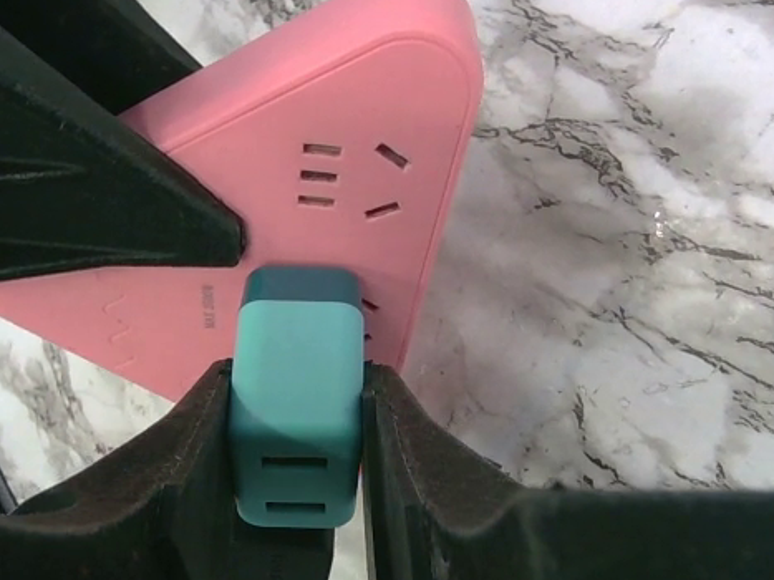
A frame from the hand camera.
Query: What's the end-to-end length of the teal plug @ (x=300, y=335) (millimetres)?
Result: 55 millimetres.
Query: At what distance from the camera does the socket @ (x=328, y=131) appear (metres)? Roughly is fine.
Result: 0.12 metres.
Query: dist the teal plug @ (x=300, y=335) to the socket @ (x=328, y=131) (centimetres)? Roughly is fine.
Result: 4 centimetres.
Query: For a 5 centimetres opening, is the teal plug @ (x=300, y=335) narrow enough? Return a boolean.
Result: True
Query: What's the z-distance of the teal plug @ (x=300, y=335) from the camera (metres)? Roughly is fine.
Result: 0.13 metres.
